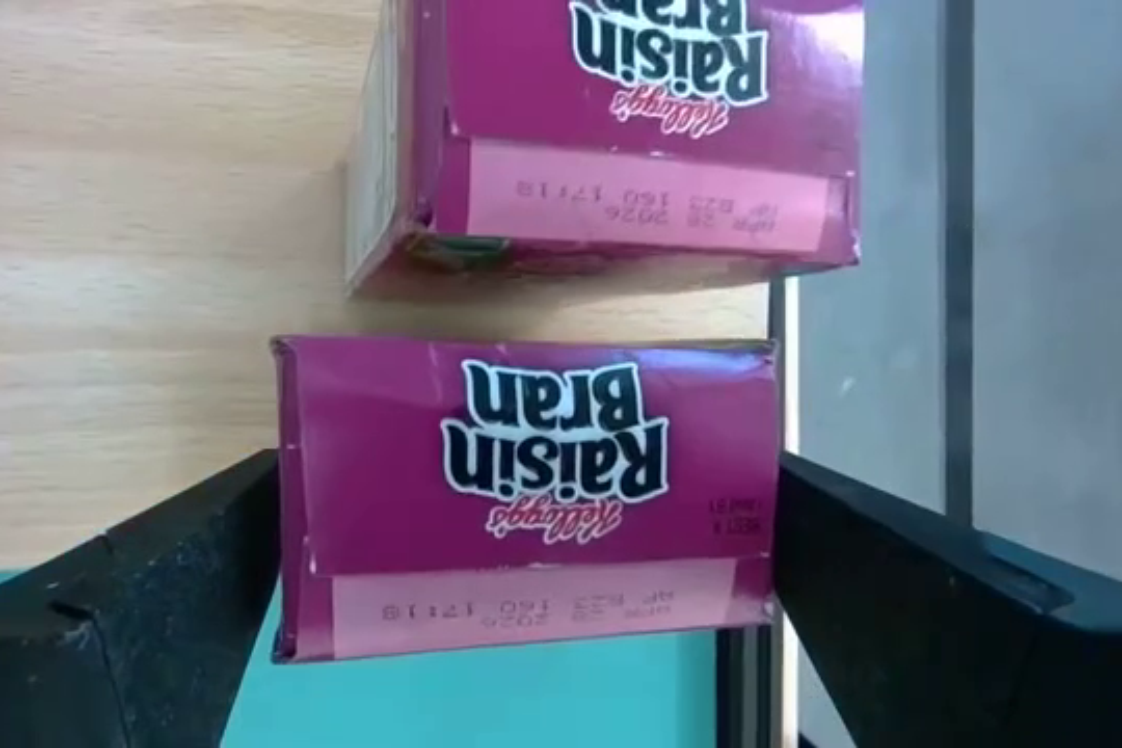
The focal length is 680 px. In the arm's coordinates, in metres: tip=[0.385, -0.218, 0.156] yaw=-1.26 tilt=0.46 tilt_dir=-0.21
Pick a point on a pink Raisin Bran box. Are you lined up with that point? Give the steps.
Pink Raisin Bran box: pixel (524, 495)
Where the gripper would land: (539, 489)
Gap right in the image ≈ -0.009 m
Gap up in the image ≈ 0.002 m
Image right, in the arm's axes = (cos(yaw), sin(yaw)) = (cos(-1.26), sin(-1.26)) = (0.306, -0.952)
Image up, in the arm's axes = (-sin(yaw), cos(yaw)) = (0.952, 0.306)
Move = gap right × image right + gap up × image up = -0.009 × (0.306, -0.952) + 0.002 × (0.952, 0.306) = (-0.001, 0.009) m
Goal = tip + move = (0.385, -0.218) + (-0.001, 0.009) = (0.384, -0.209) m
Length of the move = √((-0.001)² + 0.009²) = 0.009 m
Lined up (within 0.02 m)? 0.009 < 0.02, so yes
